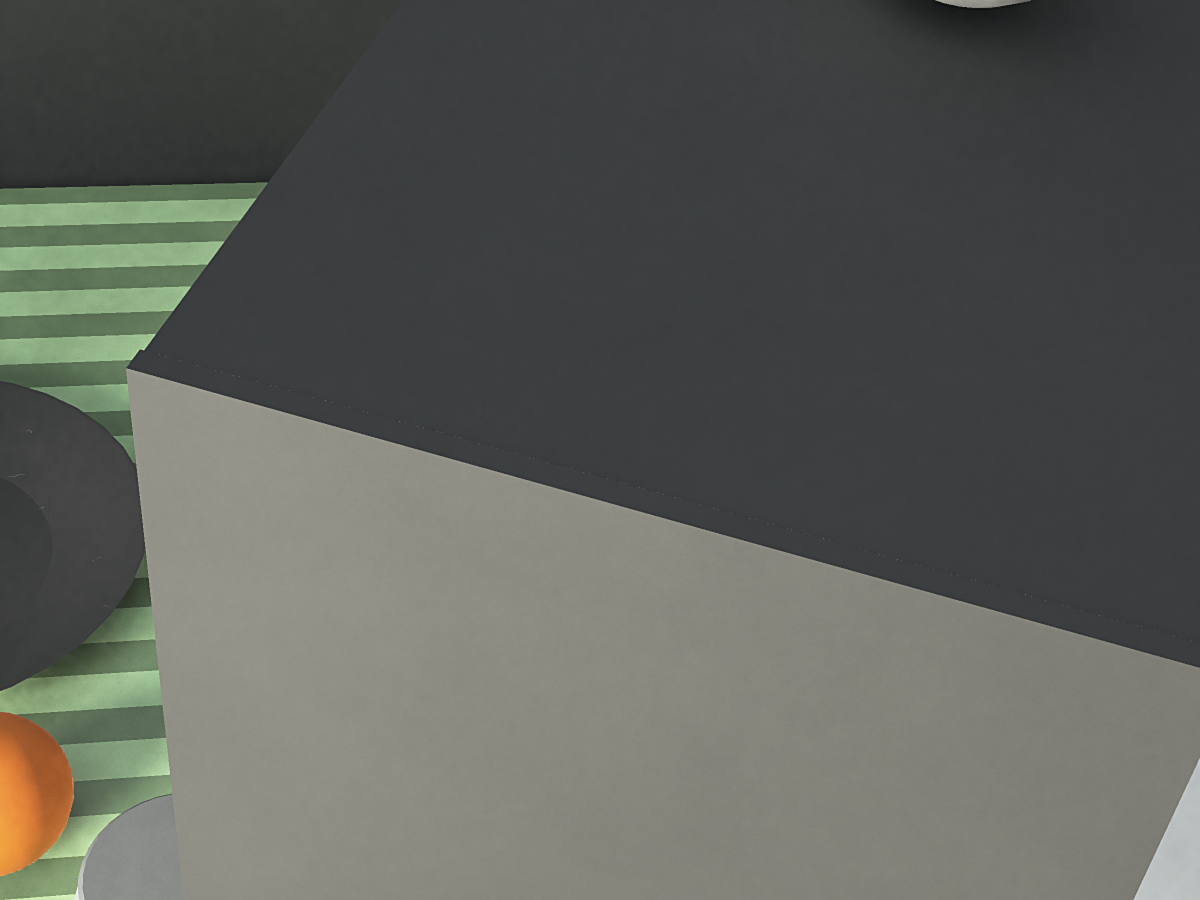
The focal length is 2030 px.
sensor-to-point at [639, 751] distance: 382 mm
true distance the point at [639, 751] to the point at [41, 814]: 605 mm
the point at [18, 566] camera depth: 1081 mm
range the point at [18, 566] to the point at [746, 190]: 763 mm
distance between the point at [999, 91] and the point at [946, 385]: 100 mm
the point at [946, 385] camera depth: 370 mm
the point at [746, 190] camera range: 408 mm
